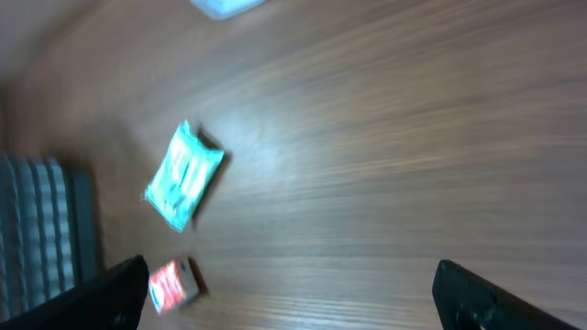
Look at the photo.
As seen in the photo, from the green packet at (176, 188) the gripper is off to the right.
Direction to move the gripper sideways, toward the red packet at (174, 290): left.
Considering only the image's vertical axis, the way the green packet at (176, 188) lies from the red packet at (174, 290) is up.
